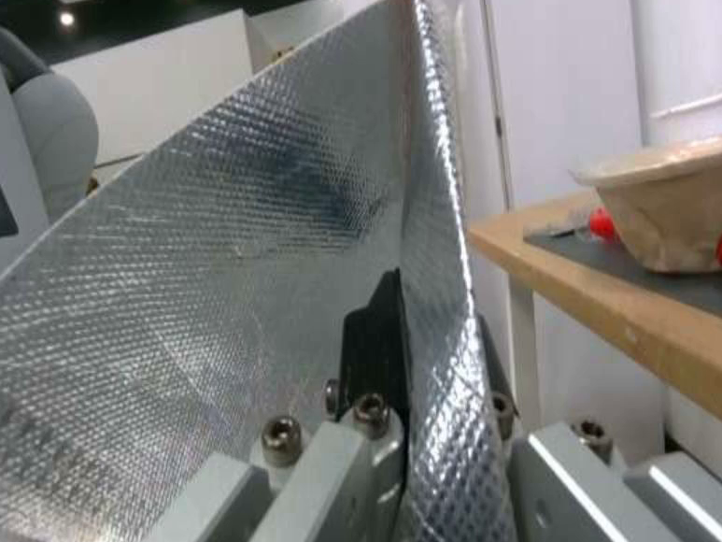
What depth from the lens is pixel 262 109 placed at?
0.15 metres

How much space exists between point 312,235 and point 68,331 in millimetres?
84

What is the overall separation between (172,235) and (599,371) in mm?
1430

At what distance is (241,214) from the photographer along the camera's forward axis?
0.16 meters

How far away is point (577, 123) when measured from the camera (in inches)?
50.20

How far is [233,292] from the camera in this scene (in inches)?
6.48

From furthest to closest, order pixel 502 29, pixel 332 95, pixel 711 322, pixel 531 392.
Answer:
pixel 502 29 → pixel 531 392 → pixel 711 322 → pixel 332 95

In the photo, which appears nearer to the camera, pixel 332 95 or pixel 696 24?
pixel 332 95

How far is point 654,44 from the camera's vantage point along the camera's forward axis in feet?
3.86

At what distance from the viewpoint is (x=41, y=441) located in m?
0.15

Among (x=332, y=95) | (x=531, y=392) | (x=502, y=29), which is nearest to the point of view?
(x=332, y=95)

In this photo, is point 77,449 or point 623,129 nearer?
point 77,449

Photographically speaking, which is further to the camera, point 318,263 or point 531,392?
point 531,392

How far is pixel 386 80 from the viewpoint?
0.15 meters

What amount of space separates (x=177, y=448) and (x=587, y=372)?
140.2 cm

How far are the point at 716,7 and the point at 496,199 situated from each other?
0.60 metres

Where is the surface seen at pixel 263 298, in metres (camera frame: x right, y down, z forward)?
(-0.036, 0.008, 0.167)

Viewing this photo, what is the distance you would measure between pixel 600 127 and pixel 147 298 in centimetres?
138.1

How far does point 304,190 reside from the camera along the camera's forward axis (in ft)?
0.52

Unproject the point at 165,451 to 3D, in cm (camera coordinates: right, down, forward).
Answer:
(-6.9, 4.8, 16.0)

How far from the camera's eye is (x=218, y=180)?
0.511 feet

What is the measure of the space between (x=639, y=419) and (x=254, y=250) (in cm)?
151.7

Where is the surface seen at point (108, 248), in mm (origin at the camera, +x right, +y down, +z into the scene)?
(-84, -6, 152)
